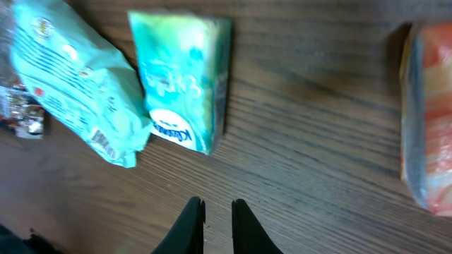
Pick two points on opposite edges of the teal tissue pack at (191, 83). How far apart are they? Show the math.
Actual size: about 4.7 cm
Endpoints: (141, 80), (226, 86)
Apparent size = sqrt((226 - 141)^2 + (86 - 80)^2) = 85 px
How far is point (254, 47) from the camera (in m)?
0.125
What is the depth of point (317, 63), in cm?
11.4
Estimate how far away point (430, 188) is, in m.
0.087
